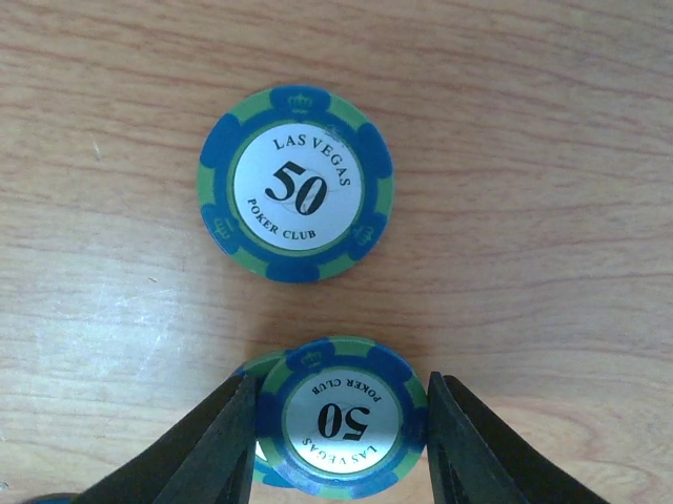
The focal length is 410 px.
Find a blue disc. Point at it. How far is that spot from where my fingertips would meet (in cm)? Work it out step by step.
Where the fingertips would meet: pixel (341, 397), depth ≈ 9.5 cm
Blue disc: pixel (296, 186), depth ≈ 8.3 cm
Ahead = object depth − fingertip depth = 8.3 − 9.5 = -1.2 cm
Right of the fingertips ≈ -0.9 cm
Down from the fingertips ≈ -4.7 cm
Total distance = √(ahead² + right² + down²) = √((-1.2)² + (-0.9)² + (-4.7)²) = 4.9 cm
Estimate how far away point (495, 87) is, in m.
0.083
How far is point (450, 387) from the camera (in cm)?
8.2
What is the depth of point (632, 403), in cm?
10.9
